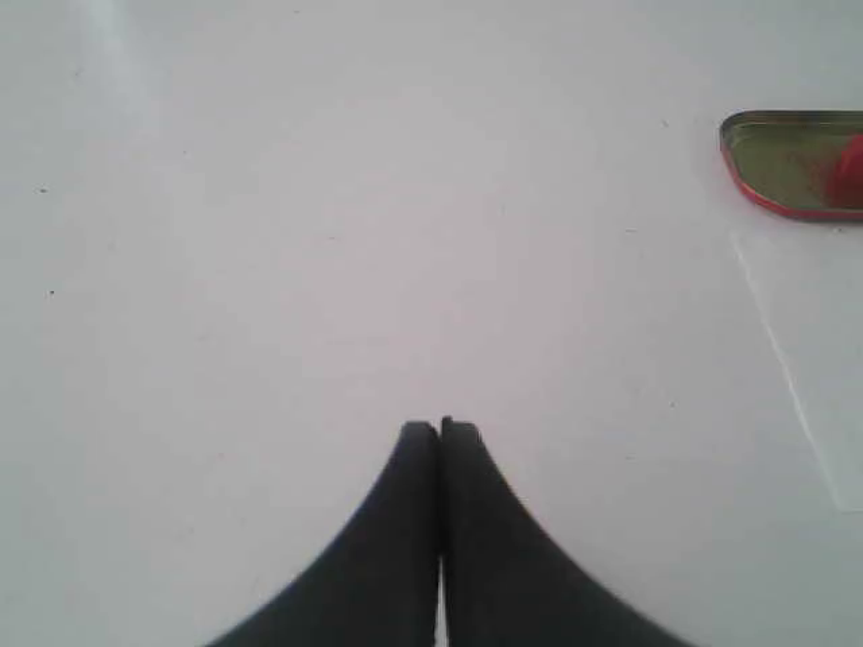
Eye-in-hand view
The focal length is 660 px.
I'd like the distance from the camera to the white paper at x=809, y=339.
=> Approx. 28 cm.
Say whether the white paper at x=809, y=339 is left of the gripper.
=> No.
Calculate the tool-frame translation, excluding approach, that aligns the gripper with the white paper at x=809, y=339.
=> 16 cm to the right, 4 cm down.
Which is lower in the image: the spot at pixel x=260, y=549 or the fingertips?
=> The spot at pixel x=260, y=549.
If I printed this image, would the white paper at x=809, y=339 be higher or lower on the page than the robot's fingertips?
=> Higher.
